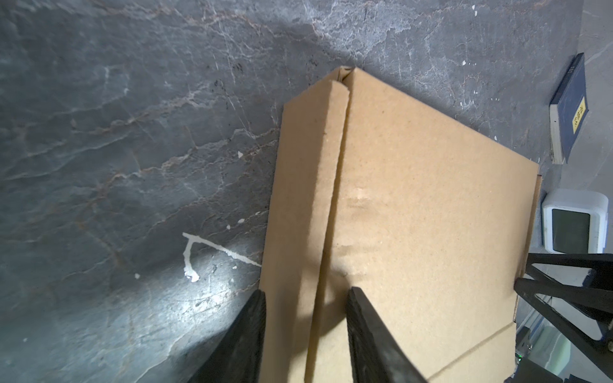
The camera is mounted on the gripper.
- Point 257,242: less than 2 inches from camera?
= no
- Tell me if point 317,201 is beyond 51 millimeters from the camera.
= yes
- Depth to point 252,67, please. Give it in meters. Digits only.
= 0.115
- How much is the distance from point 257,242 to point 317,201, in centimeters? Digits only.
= 5.9
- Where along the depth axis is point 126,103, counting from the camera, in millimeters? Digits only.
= 91
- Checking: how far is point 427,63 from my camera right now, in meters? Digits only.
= 0.193
